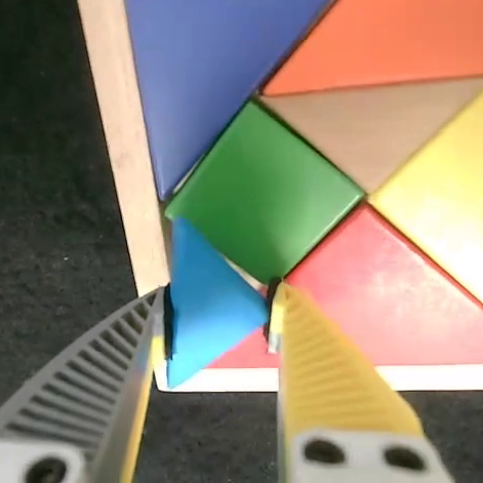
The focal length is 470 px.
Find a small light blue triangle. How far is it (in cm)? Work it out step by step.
Position in the image: (204, 315)
Edge pixels: (171, 302), (266, 306)
Span in the image = sqrt((266 - 171)^2 + (306 - 302)^2) = 95 px
True span: about 2.5 cm
Depth = focal length * true span / span in the image = 470 * 2.5 / 95 = 12.4 cm
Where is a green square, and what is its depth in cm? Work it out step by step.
Position in the image: (266, 190)
Edge pixels: (206, 155), (317, 244)
Span in the image = sqrt((317 - 206)^2 + (244 - 155)^2) = 142 px
True span: about 3.6 cm
Depth = focal length * true span / span in the image = 470 * 3.6 / 142 = 11.9 cm
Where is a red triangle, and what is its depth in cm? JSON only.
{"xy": [373, 289], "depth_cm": 12.3}
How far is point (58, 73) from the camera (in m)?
0.116
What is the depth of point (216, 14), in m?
0.100
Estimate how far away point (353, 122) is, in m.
0.105
